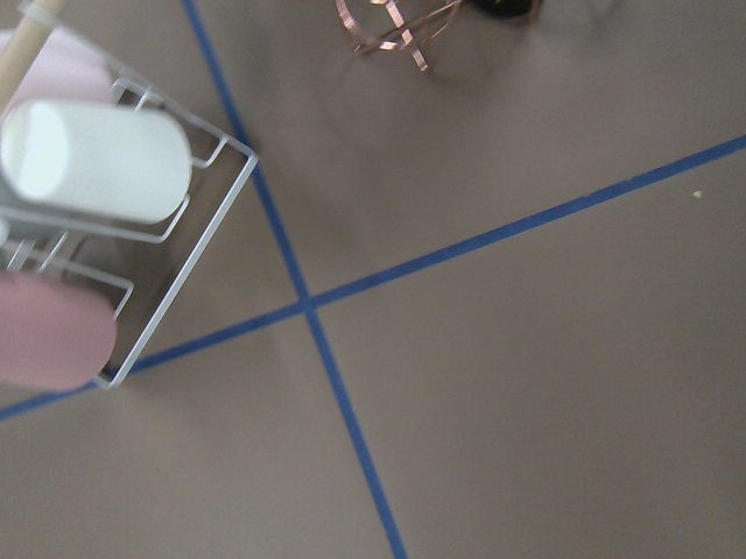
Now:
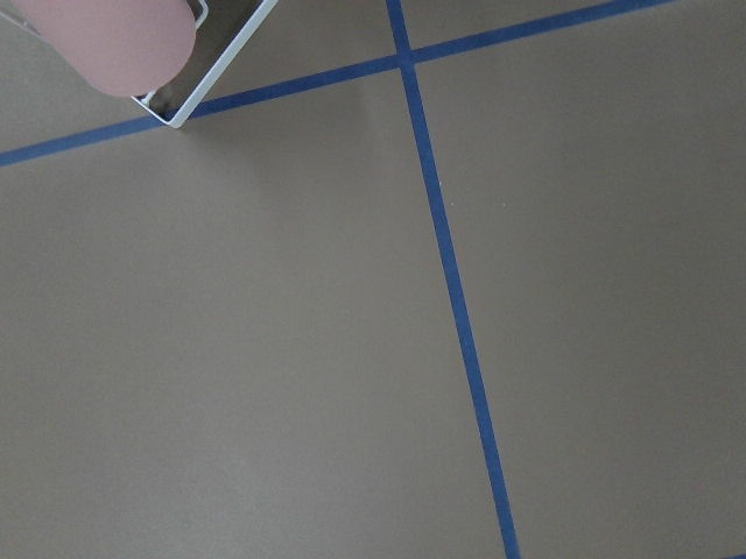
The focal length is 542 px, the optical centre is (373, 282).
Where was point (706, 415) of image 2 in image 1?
out of view
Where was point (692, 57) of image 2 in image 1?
[556, 275]
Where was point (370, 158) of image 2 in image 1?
[288, 394]
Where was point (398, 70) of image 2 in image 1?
[302, 315]
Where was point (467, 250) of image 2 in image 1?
[385, 468]
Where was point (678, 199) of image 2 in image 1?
[565, 401]
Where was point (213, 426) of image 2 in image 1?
out of view
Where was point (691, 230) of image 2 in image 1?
[581, 427]
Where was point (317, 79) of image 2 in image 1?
[234, 330]
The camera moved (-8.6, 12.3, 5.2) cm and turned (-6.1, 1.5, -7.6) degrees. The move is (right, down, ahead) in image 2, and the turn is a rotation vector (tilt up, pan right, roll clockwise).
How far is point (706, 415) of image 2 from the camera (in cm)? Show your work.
In image 1: out of view, so can't triangulate
Depth by eye ~ 38.3 cm
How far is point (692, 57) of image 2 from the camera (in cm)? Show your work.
In image 1: (556, 275)
Lens distortion: small
With the camera's turn undone = (556, 275) rotated by (6.1, -1.5, 7.6) degrees = (544, 241)
Disparity in y = 241 - 57 = 184 px
Pixels from centre = 241 - 282 = -41 px
Depth = (focal length * move down - pixels from centre * move ahead) / disparity = (542 * 12.3 - (-41) * 5.2) / 184 = (6666.6 - (-213.2)) / 184 = 6879.8 / 184 = 37.4 cm
